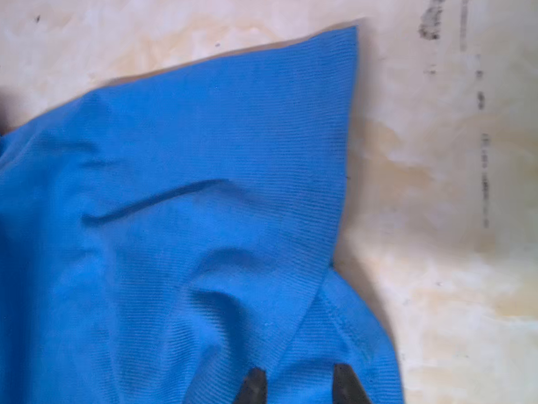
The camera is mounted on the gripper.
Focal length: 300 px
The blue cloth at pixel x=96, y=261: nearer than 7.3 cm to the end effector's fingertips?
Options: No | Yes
No
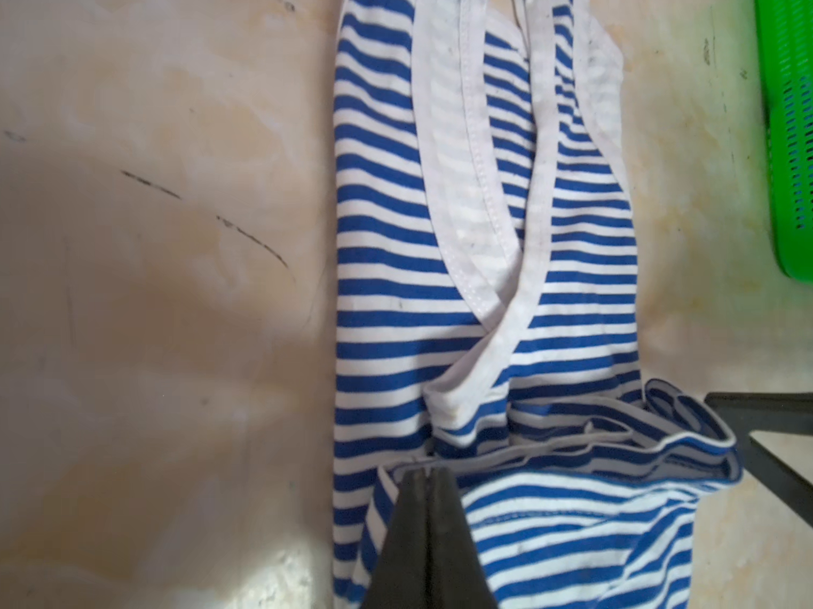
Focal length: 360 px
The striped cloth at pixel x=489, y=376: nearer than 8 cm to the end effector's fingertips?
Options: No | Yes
Yes
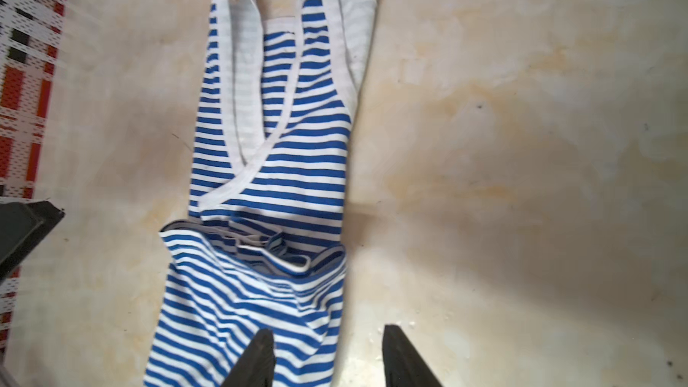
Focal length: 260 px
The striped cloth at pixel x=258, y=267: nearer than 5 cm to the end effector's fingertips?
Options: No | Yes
No
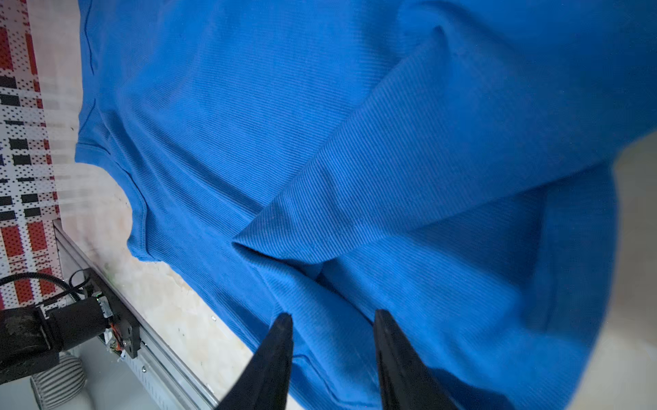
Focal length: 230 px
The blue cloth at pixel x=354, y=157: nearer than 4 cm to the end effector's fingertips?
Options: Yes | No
No
